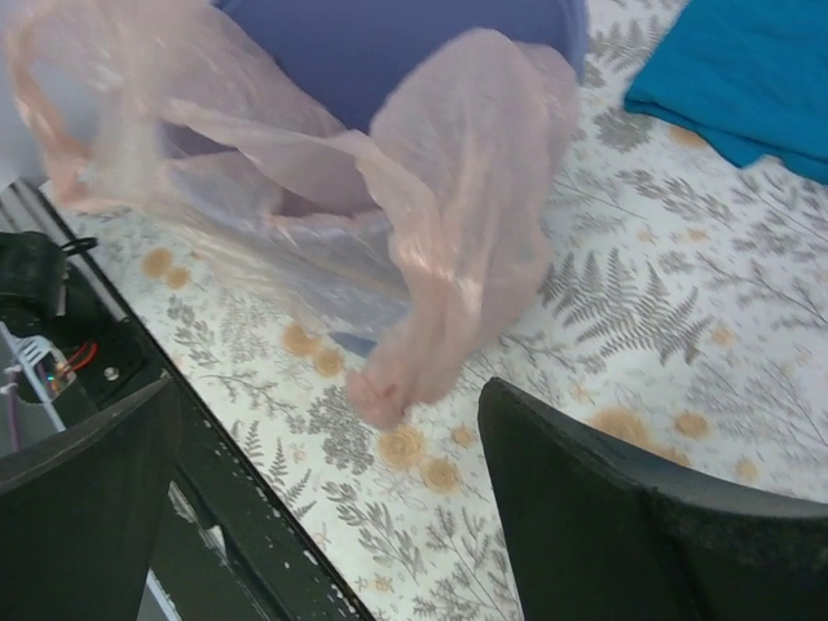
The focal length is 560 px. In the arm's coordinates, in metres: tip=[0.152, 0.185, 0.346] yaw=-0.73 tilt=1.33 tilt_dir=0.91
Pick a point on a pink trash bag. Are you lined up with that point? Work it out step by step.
Pink trash bag: at (339, 246)
Going straight down, the gripper lands at: (457, 516)
Gap right in the picture: about -0.018 m
Gap up in the picture: about 0.095 m
Picture right, in the arm's axes = (cos(yaw), sin(yaw)) = (cos(-0.73), sin(-0.73)) = (0.745, -0.667)
Picture up, in the arm's axes = (-sin(yaw), cos(yaw)) = (0.667, 0.745)
Move = gap right * picture right + gap up * picture up = -0.018 * (0.745, -0.667) + 0.095 * (0.667, 0.745) = (0.050, 0.083) m
New position = tip + move = (0.152, 0.185) + (0.050, 0.083) = (0.202, 0.268) m
Length of the move = sqrt(0.050^2 + 0.083^2) = 0.097 m
Lined up (within 0.02 m)? 0.097 >= 0.02, so no
